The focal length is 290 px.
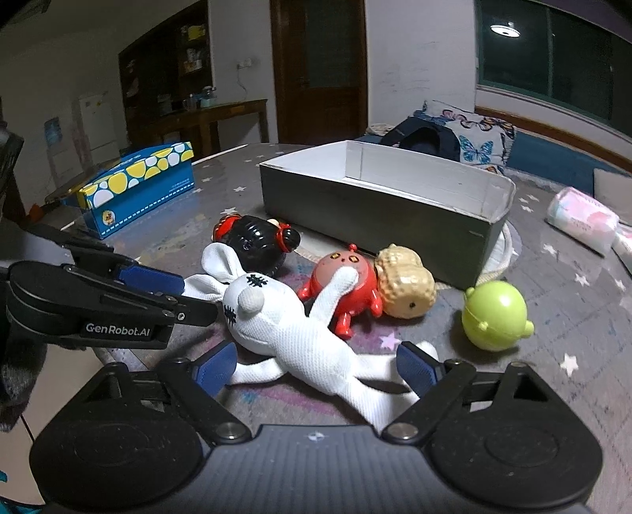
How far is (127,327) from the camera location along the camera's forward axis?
11.0 centimetres

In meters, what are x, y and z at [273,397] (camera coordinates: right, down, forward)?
(-0.027, 0.077, 0.171)

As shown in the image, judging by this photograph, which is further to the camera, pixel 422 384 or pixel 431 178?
pixel 431 178

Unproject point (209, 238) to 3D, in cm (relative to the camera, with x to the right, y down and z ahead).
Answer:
(-13.0, -4.4, 34.4)

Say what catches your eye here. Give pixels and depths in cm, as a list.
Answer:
- green ball-shaped toy (495, 316): 16.1 cm
- peanut-shaped toy (407, 286): 19.8 cm
- red round toy (361, 298): 19.6 cm

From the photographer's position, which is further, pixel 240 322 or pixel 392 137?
pixel 392 137

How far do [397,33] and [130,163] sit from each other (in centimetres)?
205.7

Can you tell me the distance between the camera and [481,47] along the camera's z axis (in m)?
1.64

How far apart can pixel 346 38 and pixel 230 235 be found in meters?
2.51

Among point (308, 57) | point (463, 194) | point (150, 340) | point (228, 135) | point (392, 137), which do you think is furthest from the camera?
point (228, 135)

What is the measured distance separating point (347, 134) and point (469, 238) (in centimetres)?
240.0

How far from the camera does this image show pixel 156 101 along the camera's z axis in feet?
10.94

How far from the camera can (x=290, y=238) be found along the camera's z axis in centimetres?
25.1

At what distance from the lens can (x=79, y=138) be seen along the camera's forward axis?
278.6 centimetres

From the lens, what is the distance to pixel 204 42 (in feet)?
7.53

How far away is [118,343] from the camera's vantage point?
10.7 cm

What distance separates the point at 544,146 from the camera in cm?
128.8

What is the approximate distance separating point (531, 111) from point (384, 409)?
2611 mm
